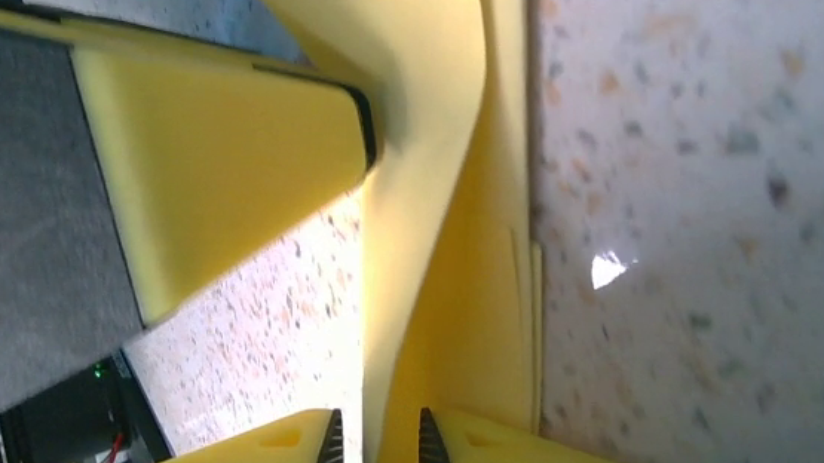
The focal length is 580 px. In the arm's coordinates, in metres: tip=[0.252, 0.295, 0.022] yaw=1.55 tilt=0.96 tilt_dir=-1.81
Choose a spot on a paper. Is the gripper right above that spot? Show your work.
Paper: at (460, 276)
Going straight down, the gripper lands at: (440, 410)
Offset right in the picture: about 0.002 m
Offset up in the picture: about 0.025 m
Picture right, in the arm's axes = (cos(yaw), sin(yaw)) = (cos(1.55), sin(1.55)) = (0.021, 1.000)
Picture up, in the arm's axes = (-sin(yaw), cos(yaw)) = (-1.000, 0.021)
Move = offset right * picture right + offset up * picture up = 0.002 * (0.021, 1.000) + 0.025 * (-1.000, 0.021) = (-0.025, 0.003) m
Target = tip + move = (0.252, 0.295) + (-0.025, 0.003) = (0.227, 0.298) m
Length of the move = sqrt((-0.025)^2 + 0.003^2) = 0.025 m
Lined up (within 0.02 m)? 0.025 >= 0.02, so no
